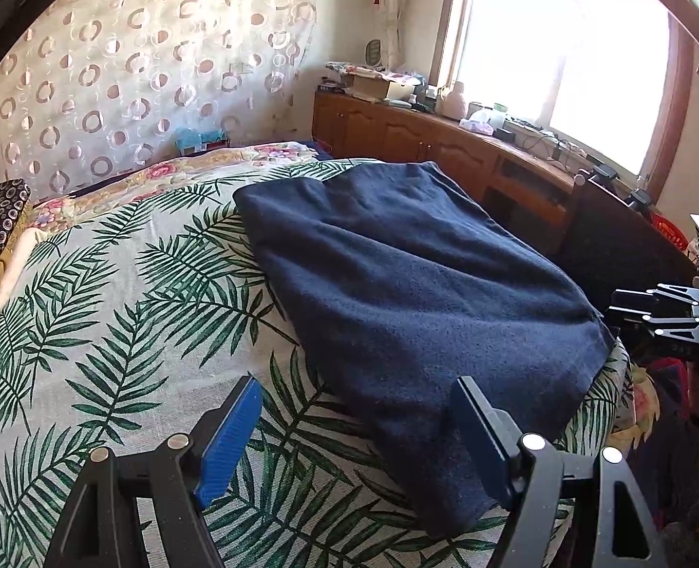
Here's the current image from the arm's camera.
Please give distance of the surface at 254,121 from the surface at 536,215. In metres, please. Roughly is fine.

Best guess: 1.73m.

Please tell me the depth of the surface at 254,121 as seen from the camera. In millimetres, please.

Approximately 1715mm.

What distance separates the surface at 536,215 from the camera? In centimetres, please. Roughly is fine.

Depth: 103cm.

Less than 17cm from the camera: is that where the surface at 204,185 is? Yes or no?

No.

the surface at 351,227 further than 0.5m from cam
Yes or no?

No.

